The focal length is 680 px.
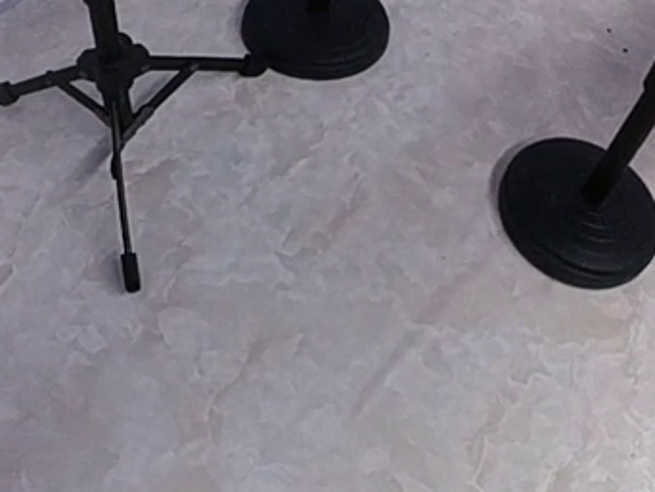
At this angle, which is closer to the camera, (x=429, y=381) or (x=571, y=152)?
(x=429, y=381)

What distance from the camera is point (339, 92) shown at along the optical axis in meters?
0.460

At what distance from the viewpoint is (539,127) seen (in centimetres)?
46.4

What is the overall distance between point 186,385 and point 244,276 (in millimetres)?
71

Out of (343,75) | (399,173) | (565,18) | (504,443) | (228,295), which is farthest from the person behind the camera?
(565,18)

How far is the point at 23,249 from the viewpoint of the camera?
0.376 meters

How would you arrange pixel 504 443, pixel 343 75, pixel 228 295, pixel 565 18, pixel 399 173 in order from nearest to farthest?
pixel 504 443, pixel 228 295, pixel 399 173, pixel 343 75, pixel 565 18

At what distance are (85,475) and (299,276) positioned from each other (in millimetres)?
161

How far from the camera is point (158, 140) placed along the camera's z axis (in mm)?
425

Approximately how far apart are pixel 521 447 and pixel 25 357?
27.3cm

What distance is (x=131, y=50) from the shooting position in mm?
364

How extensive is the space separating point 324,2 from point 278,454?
0.312 metres

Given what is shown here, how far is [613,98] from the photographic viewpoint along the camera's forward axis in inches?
19.30

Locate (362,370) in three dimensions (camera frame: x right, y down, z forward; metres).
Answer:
(0.019, 0.067, 0.358)

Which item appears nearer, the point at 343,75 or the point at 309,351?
the point at 309,351

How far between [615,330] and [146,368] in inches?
10.77

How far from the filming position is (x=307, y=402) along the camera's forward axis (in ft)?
1.135

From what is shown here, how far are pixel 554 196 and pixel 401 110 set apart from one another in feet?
0.398

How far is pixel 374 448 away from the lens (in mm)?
336

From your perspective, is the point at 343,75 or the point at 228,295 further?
the point at 343,75

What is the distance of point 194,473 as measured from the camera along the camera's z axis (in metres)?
0.321

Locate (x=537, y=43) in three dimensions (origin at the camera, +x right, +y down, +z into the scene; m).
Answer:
(0.168, -0.165, 0.514)

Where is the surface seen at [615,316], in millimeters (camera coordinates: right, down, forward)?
(176, 43, 387)
